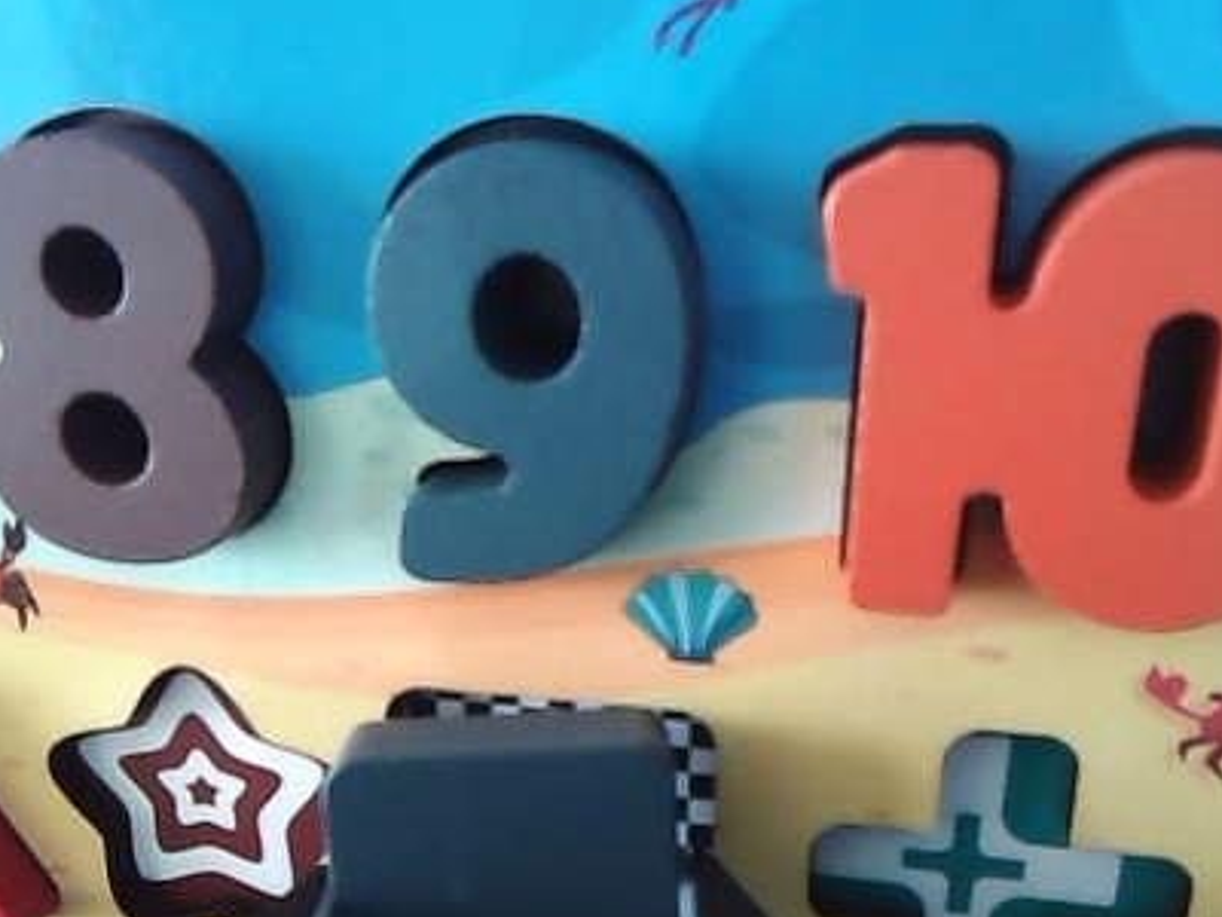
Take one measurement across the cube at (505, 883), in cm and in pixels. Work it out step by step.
Real span ≈ 3.1 cm
Edge pixels: (328, 883), (682, 883)
Span in the image = 682 − 328 = 354 px
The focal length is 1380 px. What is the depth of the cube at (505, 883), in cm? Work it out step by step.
Distance from the camera = focal length × real span ÷ span in the image = 1380 × 3.1 ÷ 354 = 12.1 cm
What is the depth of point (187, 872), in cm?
15.9
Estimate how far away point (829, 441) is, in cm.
12.0
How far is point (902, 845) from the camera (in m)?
0.139
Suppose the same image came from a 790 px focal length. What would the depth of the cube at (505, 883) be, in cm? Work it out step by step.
Distance from the camera = focal length × real span ÷ span in the image = 790 × 3.1 ÷ 354 = 6.9 cm
